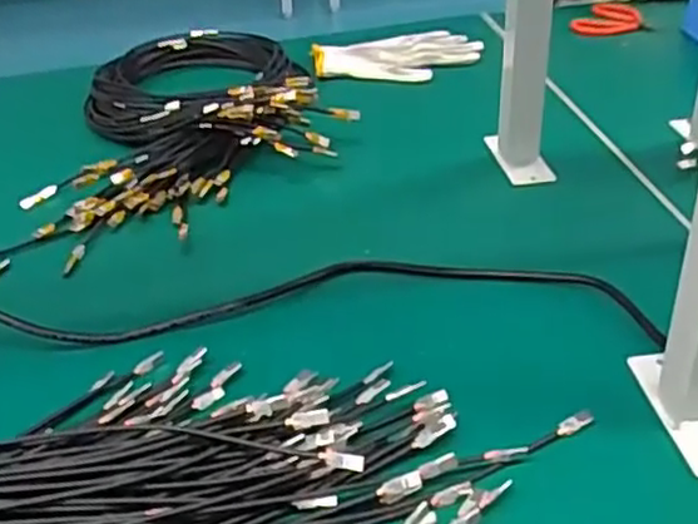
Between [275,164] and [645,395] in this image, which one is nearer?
[645,395]

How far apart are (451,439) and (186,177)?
1.343 feet

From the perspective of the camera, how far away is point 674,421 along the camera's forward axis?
479mm

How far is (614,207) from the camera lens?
717mm

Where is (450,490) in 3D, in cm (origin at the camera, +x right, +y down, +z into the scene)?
(5.5, 12.3, 44.3)

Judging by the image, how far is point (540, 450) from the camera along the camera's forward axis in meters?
0.46

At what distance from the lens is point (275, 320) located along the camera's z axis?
577mm

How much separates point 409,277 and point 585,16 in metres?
0.63

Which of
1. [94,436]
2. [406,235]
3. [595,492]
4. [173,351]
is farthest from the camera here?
[406,235]

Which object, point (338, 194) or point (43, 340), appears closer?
point (43, 340)

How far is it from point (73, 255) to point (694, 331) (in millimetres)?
482

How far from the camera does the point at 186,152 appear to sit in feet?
2.60

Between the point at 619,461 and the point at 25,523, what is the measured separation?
32.3 cm

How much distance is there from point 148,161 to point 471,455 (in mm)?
453

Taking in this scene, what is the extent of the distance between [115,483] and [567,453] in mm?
250

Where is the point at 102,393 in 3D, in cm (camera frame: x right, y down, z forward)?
(-16.4, 8.7, 53.8)

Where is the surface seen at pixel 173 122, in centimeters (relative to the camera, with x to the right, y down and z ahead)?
(-18.1, -14.4, 83.9)

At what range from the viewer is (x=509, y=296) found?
58.3 cm

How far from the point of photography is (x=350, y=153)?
0.78 meters

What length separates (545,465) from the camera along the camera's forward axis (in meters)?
0.45

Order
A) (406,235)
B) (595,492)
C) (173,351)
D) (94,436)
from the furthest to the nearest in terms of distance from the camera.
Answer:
(406,235)
(173,351)
(94,436)
(595,492)

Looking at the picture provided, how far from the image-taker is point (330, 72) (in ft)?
3.20

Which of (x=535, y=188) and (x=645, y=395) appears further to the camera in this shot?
(x=535, y=188)
